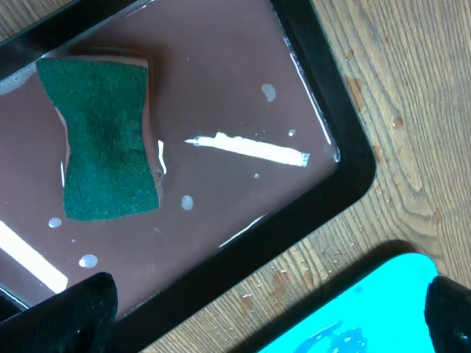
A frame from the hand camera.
approach-axis distance from the fingertips to the sponge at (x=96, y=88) (mm) ... 100
gripper line-up move for the sponge (mm) ... left 92, up 41
